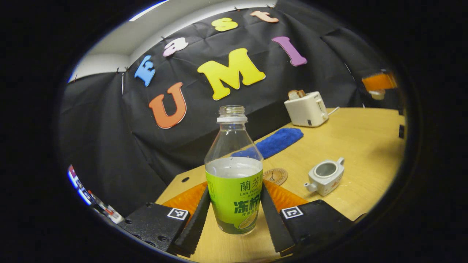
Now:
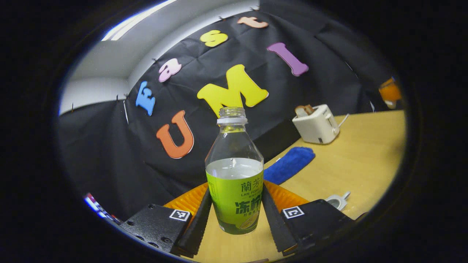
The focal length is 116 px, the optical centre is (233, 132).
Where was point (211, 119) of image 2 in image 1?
[207, 92]
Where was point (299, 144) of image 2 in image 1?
[289, 126]
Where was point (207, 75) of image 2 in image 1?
[211, 53]
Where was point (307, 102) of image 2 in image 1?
[301, 87]
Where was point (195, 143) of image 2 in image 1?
[187, 113]
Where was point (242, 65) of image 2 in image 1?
[245, 49]
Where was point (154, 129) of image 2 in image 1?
[148, 99]
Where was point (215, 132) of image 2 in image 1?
[208, 104]
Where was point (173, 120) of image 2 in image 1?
[169, 91]
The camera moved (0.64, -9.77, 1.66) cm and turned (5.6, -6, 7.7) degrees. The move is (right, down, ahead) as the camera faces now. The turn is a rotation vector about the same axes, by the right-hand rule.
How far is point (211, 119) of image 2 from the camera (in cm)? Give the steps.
Same point in image 1: (207, 92)
Lens distortion: too large to triangulate
Depth by eye ≈ 61.9 cm
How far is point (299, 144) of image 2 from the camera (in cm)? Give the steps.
Same point in image 1: (289, 126)
Lens distortion: too large to triangulate
Depth by eye ≈ 56.3 cm
